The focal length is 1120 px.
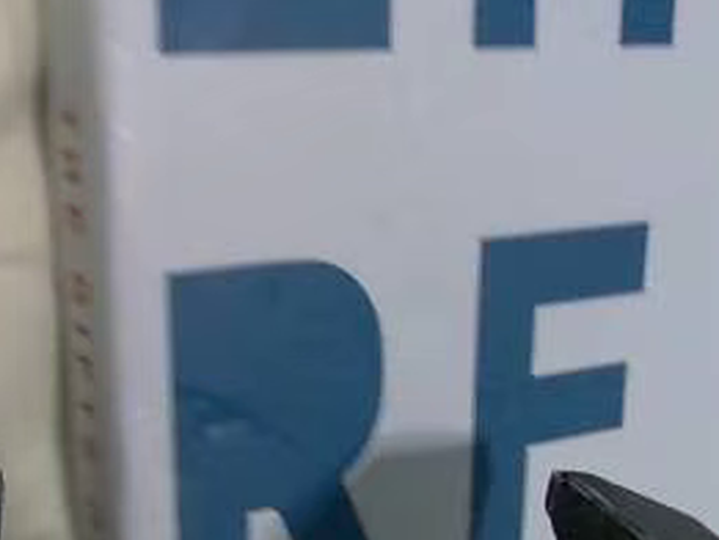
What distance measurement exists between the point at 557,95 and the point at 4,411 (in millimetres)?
65

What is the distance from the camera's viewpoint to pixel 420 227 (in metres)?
0.12

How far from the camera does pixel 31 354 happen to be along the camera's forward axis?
4.29 inches

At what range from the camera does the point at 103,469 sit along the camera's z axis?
4.29 inches

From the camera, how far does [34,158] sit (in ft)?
0.35

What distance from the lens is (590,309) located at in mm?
128

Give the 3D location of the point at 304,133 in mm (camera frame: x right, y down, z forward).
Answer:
(-5, -13, 107)

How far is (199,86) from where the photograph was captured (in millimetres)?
101

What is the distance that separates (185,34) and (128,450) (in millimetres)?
40

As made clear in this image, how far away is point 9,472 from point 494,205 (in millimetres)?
57

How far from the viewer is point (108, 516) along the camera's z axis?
4.31 inches

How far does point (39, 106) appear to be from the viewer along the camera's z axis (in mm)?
106

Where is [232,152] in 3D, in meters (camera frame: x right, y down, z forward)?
(-0.012, -0.011, 0.104)

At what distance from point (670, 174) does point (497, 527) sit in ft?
0.14

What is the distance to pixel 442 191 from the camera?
11.6 cm

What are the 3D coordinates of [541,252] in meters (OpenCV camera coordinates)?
(0.019, -0.002, 0.123)
